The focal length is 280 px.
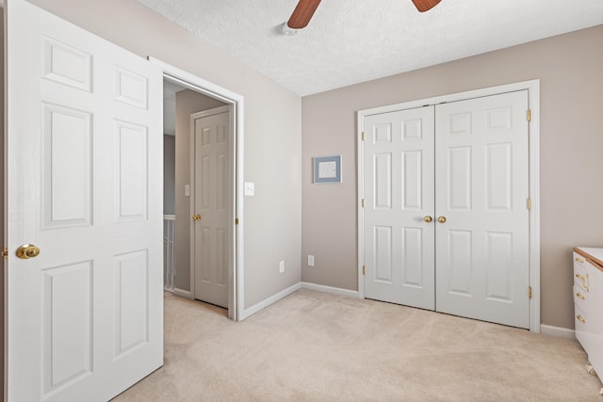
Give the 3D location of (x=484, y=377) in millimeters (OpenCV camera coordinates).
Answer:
(1161, 1116, 1785)

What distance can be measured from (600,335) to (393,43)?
8.03ft

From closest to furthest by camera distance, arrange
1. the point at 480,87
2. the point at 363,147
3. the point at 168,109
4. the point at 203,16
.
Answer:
the point at 203,16, the point at 480,87, the point at 363,147, the point at 168,109

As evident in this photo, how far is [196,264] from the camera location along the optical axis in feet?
10.7

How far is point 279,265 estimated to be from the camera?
10.6ft

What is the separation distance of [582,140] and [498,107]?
25.4 inches

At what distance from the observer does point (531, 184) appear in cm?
237

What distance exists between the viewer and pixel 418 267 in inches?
114

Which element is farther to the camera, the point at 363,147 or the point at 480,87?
the point at 363,147

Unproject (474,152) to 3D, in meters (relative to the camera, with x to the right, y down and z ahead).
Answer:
(1.60, -0.44, 2.60)

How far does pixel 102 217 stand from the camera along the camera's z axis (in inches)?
61.4

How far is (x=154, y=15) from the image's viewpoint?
1956mm

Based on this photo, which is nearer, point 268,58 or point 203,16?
point 203,16

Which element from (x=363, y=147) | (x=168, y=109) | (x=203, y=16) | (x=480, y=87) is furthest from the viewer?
(x=168, y=109)

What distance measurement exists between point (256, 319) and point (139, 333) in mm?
1122

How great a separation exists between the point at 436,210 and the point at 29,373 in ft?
10.0

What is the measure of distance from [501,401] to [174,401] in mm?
1825

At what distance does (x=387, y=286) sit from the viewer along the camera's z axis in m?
3.07

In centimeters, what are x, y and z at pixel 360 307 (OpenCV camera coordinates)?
(62, 112, 296)

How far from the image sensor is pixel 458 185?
2688mm

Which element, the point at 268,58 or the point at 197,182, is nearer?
the point at 268,58

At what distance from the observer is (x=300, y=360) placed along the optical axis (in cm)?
200

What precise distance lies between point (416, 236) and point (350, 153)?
1173 millimetres
